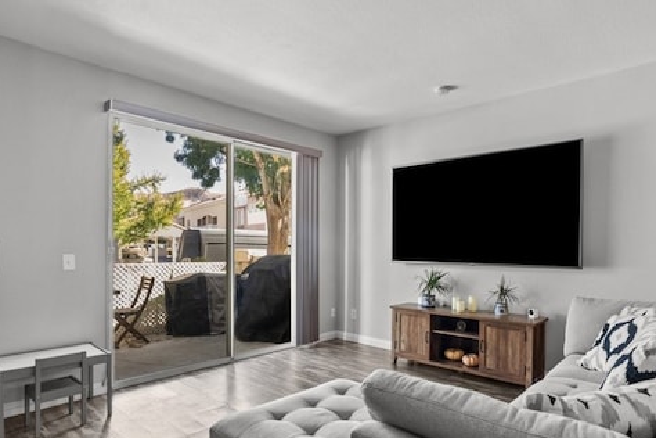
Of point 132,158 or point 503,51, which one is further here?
point 132,158

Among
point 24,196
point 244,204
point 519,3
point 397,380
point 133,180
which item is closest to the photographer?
point 397,380

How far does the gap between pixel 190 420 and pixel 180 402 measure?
362mm

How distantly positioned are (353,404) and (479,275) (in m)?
2.52

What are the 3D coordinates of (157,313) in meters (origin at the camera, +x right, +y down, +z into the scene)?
(-1.51, 0.85, 3.79)

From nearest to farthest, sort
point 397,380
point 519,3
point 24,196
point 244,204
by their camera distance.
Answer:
1. point 397,380
2. point 519,3
3. point 24,196
4. point 244,204

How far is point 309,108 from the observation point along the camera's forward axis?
4334 mm

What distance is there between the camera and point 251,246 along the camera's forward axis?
453 centimetres

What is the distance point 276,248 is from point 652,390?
156 inches

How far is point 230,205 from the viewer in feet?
13.9

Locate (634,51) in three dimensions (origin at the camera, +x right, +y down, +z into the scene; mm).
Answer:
(2171, -1174, 3027)

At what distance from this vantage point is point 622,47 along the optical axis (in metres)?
2.96

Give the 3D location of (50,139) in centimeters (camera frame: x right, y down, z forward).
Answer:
(-198, -56, 314)

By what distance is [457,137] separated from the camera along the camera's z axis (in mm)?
4295

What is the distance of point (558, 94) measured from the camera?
12.0ft

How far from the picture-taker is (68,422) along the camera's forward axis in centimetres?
275

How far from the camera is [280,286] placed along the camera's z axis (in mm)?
4823

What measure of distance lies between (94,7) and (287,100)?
1.81 m

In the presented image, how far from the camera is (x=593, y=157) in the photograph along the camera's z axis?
344 cm

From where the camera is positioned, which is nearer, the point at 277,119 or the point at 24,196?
the point at 24,196

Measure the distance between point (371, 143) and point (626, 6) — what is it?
113 inches

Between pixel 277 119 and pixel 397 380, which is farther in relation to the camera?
pixel 277 119

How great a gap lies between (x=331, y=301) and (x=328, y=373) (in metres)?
1.51
